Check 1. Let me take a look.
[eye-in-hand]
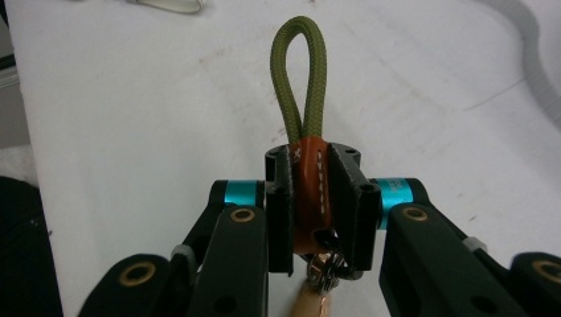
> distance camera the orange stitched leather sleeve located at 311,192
95 mm.
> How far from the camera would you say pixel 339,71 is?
224 mm.
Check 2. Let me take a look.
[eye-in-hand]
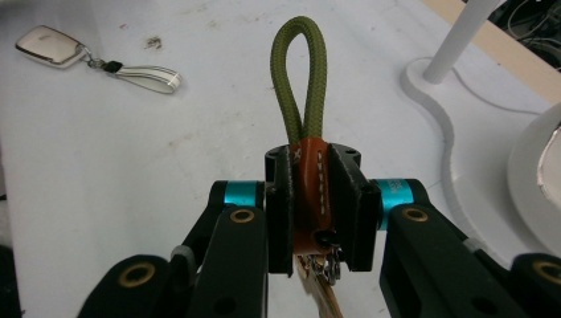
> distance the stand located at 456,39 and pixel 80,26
413 mm.
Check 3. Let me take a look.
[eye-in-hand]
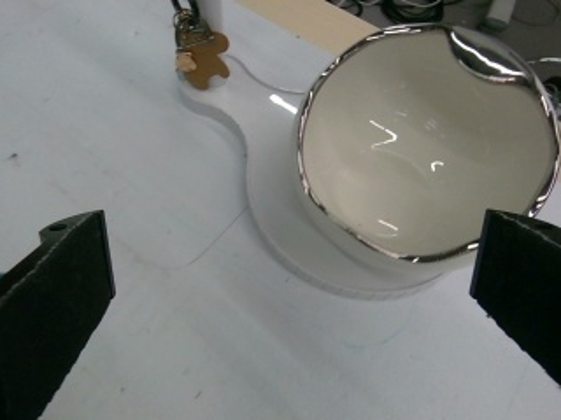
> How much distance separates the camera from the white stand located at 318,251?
248 mm.
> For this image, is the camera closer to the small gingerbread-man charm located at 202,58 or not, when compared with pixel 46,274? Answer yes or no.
No.
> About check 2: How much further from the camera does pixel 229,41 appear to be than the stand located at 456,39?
87 mm.
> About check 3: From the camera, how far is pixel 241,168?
285 mm.
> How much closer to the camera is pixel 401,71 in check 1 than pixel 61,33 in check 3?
112 mm.
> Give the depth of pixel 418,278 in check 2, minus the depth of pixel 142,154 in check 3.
-228 mm.
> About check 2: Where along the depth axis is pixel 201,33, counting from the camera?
343 mm.
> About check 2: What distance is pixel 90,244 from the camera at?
225 mm.
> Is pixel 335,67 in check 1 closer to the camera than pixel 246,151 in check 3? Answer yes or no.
Yes.
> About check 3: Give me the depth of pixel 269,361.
229 mm.
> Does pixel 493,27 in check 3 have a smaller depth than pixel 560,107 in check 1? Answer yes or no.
No.
